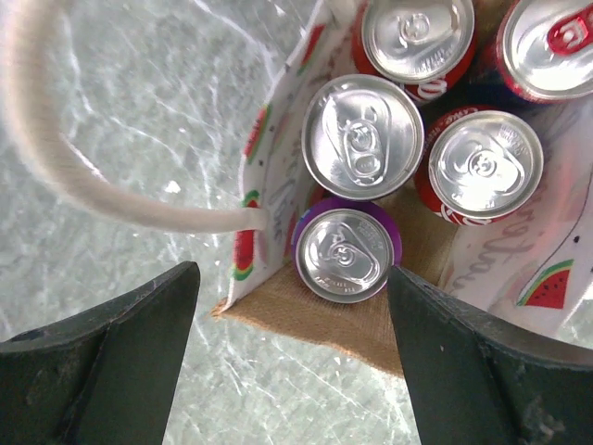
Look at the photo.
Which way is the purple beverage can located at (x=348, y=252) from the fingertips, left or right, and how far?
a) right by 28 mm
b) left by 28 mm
a)

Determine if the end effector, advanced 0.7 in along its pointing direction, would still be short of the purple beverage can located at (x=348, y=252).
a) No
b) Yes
b)

